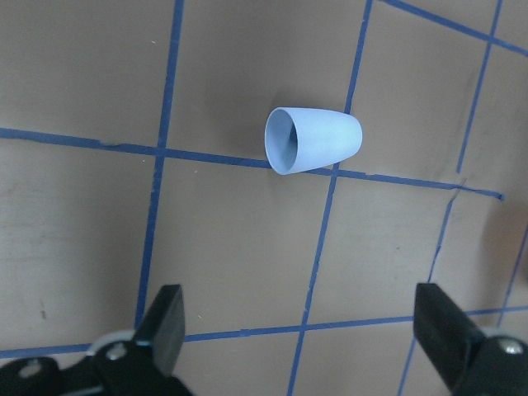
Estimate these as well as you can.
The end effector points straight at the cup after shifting 0.021 m to the right and 0.045 m up.
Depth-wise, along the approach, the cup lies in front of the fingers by 0.284 m.
